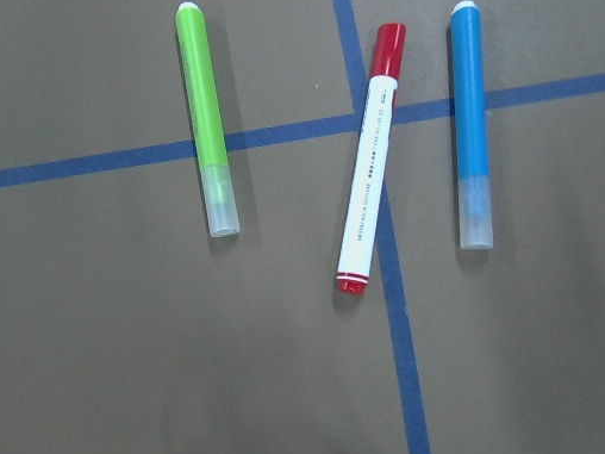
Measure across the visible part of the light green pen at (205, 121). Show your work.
Real size ~ 13.2 cm
Edge pixels: (186, 3), (225, 235)
Apparent size = sqrt((225 - 186)**2 + (235 - 3)**2) = 235 px
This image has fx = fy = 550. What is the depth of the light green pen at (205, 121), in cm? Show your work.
Depth = focal length * real size / apparent size = 550 * 13.2 / 235 = 30.9 cm
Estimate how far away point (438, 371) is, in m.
0.27
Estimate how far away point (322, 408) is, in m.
0.27
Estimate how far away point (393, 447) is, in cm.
26.0
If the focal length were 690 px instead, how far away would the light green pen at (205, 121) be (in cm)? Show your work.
Depth = focal length * real size / apparent size = 690 * 13.2 / 235 = 38.8 cm
